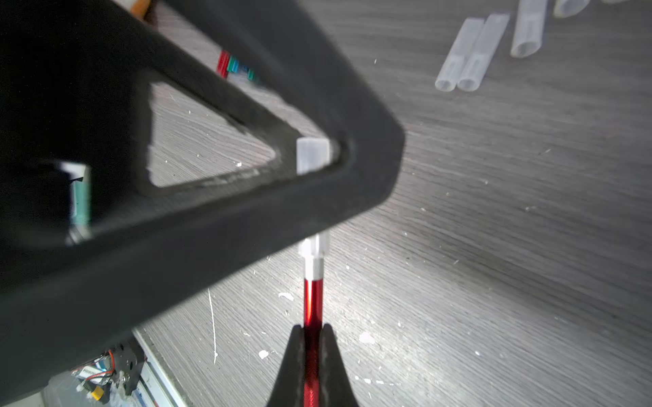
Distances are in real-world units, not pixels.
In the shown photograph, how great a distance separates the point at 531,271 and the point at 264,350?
0.703 ft

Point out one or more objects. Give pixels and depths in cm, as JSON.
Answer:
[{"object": "thin red-handled carving knife", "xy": [313, 302], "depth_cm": 8.4}]

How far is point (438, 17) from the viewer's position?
0.157 metres

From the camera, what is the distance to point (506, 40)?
0.453ft

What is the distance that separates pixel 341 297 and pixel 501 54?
186 mm

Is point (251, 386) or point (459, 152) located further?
point (251, 386)

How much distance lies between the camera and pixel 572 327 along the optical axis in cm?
11.9

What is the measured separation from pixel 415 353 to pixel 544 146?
0.142 meters

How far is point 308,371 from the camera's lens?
0.081 metres

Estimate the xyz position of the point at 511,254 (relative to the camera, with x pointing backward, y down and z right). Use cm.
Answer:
(-13.2, 2.7, 11.5)

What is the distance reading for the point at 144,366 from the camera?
1.043 feet

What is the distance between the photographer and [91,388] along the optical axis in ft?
1.077

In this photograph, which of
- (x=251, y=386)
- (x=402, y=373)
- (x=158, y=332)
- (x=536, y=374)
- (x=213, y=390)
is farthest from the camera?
(x=158, y=332)

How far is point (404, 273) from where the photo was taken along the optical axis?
16.0 centimetres

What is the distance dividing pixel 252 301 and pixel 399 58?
236 millimetres

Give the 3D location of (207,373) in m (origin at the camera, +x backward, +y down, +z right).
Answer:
(-0.256, 0.176, -0.120)

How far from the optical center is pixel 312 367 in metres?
0.081
